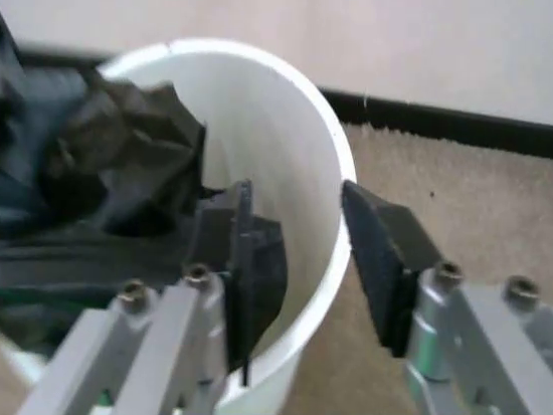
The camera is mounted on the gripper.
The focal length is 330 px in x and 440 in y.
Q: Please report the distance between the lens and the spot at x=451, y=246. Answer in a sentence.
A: The spot at x=451, y=246 sits about 51.9 centimeters away.
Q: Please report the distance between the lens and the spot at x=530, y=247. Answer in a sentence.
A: The spot at x=530, y=247 sits about 52.8 centimeters away.
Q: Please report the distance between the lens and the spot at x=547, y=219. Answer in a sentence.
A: The spot at x=547, y=219 sits about 55.2 centimeters away.
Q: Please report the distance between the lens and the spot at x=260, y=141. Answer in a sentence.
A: The spot at x=260, y=141 sits about 33.8 centimeters away.
